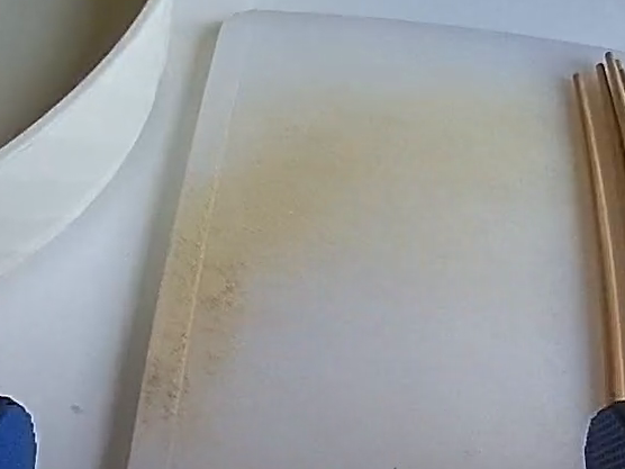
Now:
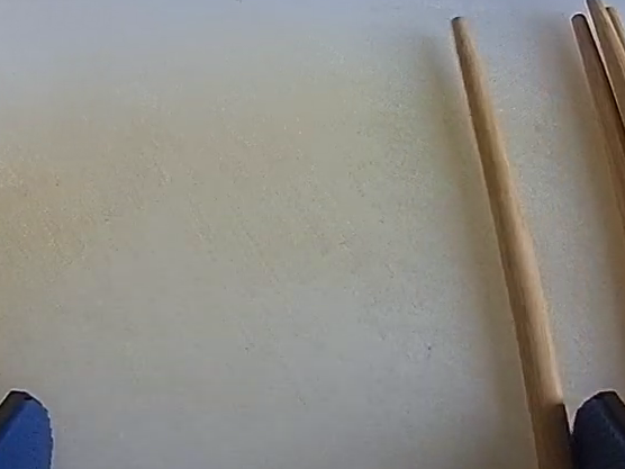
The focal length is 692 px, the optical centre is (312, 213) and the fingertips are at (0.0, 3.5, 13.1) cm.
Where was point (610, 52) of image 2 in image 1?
[618, 95]
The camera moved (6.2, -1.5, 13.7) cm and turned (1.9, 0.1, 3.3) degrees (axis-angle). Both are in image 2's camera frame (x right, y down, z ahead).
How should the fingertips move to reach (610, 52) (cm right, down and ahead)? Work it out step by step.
Same point in image 1: (618, 95)
Lens distortion: too large to triangulate
Depth by eye ≈ 16.5 cm
Right of the camera ≈ 7.8 cm
Down from the camera ≈ -4.2 cm
From the fingertips = (right, down, depth) − fingertips = (7.8, -4.2, 16.5) − (0.0, 3.5, 13.1) = (7.8, -7.7, 3.4) cm
Is that point where the fingertips would close? no
